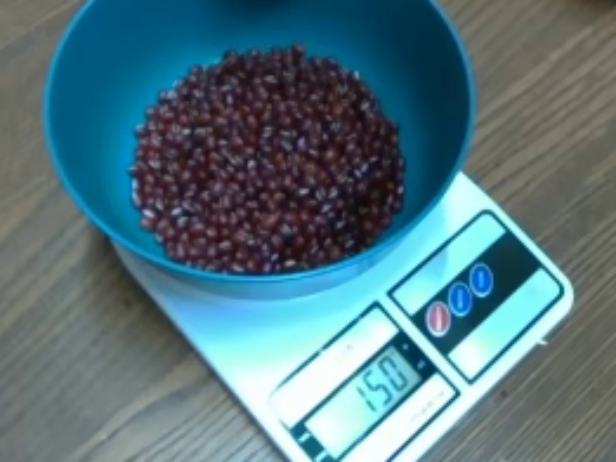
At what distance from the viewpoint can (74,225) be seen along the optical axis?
0.392 meters

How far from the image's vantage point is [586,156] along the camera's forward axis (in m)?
0.405

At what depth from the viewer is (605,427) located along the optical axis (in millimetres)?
341

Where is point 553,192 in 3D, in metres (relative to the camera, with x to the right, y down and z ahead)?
(0.130, -0.021, 0.396)

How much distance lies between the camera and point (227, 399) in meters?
0.351

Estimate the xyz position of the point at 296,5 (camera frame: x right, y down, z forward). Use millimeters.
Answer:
(-5, -107, 365)

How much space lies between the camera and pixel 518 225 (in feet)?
1.271

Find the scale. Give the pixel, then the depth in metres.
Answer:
(428,366), 0.339 metres

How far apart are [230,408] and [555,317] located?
0.155m

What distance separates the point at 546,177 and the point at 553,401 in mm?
120

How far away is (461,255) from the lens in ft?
1.176

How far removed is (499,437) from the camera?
1.116ft

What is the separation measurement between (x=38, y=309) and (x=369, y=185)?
6.57 inches

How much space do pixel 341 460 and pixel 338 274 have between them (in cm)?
9.9

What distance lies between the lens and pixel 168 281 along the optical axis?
35.1 cm

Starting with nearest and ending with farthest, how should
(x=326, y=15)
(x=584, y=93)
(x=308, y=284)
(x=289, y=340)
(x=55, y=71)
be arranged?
(x=308, y=284), (x=55, y=71), (x=289, y=340), (x=326, y=15), (x=584, y=93)

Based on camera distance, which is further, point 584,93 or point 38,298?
point 584,93

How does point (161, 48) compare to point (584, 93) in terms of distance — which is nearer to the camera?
point (161, 48)
